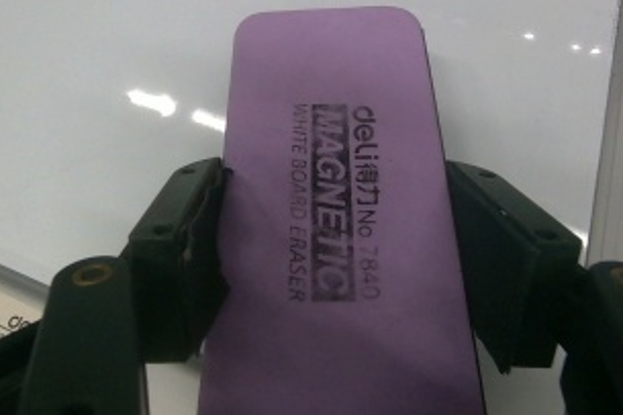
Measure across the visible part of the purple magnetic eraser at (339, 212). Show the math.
Physical span ≈ 4.3 cm
Opposite edges: (223, 212), (450, 212)
Apparent span = 450 - 223 = 227 px
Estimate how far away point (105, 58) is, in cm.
15.9
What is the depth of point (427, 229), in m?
0.083
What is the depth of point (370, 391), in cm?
7.3
